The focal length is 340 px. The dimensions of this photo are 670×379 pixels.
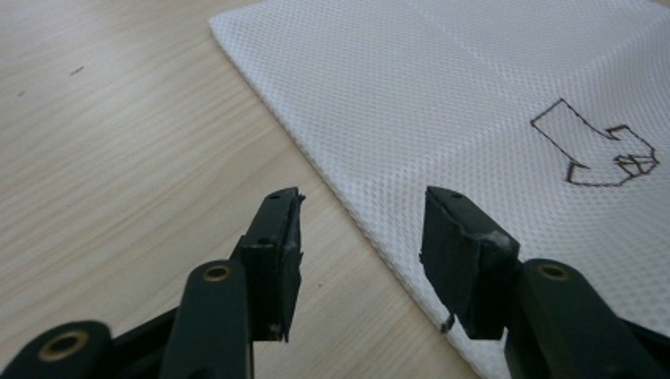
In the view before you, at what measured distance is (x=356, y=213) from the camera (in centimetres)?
17.2

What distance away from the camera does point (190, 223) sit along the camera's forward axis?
6.58 inches

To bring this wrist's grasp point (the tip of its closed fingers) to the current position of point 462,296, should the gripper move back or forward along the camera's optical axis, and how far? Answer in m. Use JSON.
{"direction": "back", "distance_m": 0.037}

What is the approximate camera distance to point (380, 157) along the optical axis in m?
0.191

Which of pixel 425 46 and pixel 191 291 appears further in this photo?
pixel 425 46

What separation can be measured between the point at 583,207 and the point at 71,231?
25.9 centimetres

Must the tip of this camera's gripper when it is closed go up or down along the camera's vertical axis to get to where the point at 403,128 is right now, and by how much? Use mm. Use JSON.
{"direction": "up", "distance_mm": 43}

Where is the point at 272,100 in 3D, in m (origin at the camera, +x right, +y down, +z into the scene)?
(-0.038, -0.055, 0.209)

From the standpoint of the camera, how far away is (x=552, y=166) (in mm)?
192

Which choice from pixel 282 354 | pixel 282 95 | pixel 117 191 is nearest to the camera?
pixel 282 354

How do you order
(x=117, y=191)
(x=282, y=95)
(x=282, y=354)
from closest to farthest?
(x=282, y=354)
(x=117, y=191)
(x=282, y=95)

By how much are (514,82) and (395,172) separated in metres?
0.111

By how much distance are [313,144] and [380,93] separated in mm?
57

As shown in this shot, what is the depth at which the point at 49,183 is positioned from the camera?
0.175 metres

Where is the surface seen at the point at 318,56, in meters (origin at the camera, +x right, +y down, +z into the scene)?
(-0.011, -0.090, 0.231)

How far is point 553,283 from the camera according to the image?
0.064m

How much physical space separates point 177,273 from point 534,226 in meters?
0.175

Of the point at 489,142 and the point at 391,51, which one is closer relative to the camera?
the point at 489,142

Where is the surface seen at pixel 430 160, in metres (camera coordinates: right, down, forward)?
(0.053, -0.016, 0.191)

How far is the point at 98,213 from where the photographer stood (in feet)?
0.550

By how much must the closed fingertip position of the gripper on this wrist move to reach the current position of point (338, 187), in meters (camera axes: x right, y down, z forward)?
(-0.008, -0.009, 0.066)

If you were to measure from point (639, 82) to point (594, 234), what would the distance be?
0.127 m

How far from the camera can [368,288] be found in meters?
0.155

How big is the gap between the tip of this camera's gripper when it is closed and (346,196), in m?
0.063

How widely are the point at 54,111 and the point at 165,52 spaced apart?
7.4cm

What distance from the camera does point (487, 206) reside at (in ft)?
0.584

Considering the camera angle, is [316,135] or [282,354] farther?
[316,135]
